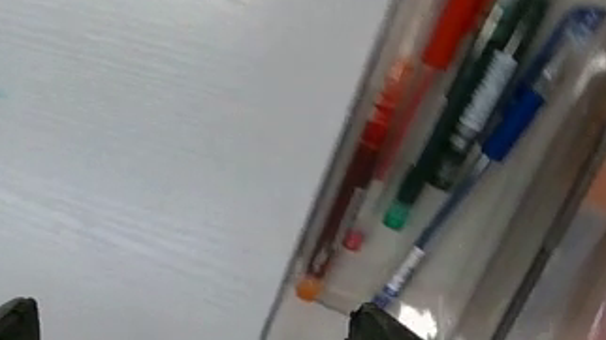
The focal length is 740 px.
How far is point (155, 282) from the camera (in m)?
0.357
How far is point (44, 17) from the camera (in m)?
0.326
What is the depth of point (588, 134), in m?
0.280
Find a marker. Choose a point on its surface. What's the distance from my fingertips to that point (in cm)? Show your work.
Where the fingertips would meet: at (190, 316), depth ~ 14.9 cm
Marker: at (507, 38), depth ~ 27.3 cm
Ahead = object depth - fingertip depth = 27.3 - 14.9 = 12.4 cm
Right of the fingertips ~ 11.2 cm
Down from the fingertips ~ -8.7 cm
Total distance = sqrt(ahead**2 + right**2 + down**2) = sqrt(12.4**2 + 11.2**2 + (-8.7)**2) = 18.8 cm
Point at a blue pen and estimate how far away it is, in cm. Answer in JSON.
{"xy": [582, 21], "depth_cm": 26.6}
